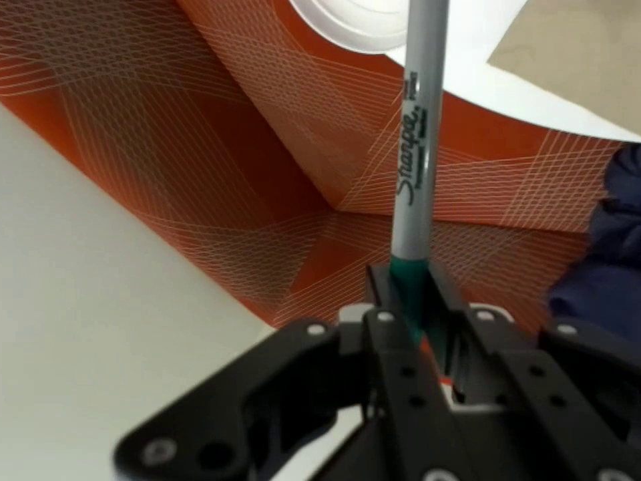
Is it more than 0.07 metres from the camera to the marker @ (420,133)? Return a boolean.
true

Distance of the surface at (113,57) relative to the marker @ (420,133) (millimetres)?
856

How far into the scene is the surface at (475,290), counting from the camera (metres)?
1.02

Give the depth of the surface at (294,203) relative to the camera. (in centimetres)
126

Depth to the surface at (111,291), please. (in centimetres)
109

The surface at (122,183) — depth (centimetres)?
96

